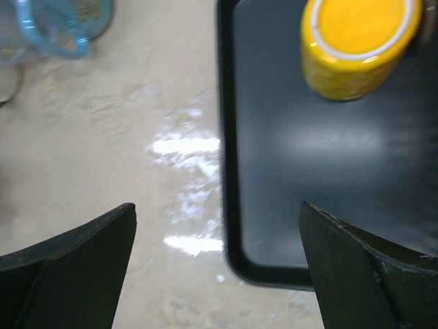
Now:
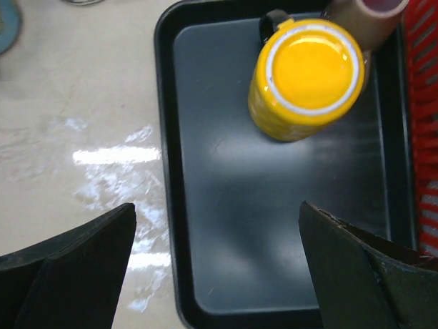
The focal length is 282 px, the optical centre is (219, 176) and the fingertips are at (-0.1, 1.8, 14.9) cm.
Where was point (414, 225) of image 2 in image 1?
out of view
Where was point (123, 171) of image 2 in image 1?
[186, 130]
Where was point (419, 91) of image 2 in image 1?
out of view
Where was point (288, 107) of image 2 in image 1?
[333, 54]
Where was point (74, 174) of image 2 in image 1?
[147, 133]
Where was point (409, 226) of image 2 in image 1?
out of view
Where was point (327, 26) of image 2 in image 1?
out of view
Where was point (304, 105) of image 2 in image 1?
[352, 50]
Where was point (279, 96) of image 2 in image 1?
[324, 44]
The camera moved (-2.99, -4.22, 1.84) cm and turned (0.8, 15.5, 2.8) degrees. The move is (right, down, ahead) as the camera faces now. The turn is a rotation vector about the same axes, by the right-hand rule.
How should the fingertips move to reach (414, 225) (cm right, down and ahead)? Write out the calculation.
Same point in image 1: out of view, so can't triangulate
Estimated depth ≈ 26.7 cm
Right of the camera ≈ 18.8 cm
Down from the camera ≈ 4.8 cm
From the fingertips = (right, down, depth) - fingertips = (18.8, 4.8, 26.7) - (-0.1, 1.8, 14.9) = (18.9, 3.0, 11.8) cm
Between the fingers? no
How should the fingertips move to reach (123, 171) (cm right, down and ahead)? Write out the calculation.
Same point in image 1: (186, 130)
Lens distortion: small
With the camera's turn undone = (186, 130) rotated by (-0.8, -15.5, -2.8) degrees = (102, 135)
Disparity in y = 135 - 171 = -36 px
Pixels from centre = 135 - 176 = -41 px
Depth = (focal length × move down - pixels from centre × move ahead) / disparity = (282 × (-4.22) - (-41) × 1.84) / (-36) = (-1190.04 - (-75.44)) / (-36) = -1114.6 / (-36) = 31.0 cm
Right of the camera = (x - centre x) × depth / focal length = (123 - 219) × 31.0 / 282 = -10.6 cm
Down from the camera = (y - centre y) × depth / focal length = (171 - 176) × 31.0 / 282 = -0.5 cm
From the fingertips = (right, down, depth) - fingertips = (-10.6, -0.5, 31.0) - (-0.1, 1.8, 14.9) = (-10.5, -2.3, 16.1) cm
Between the fingers? no
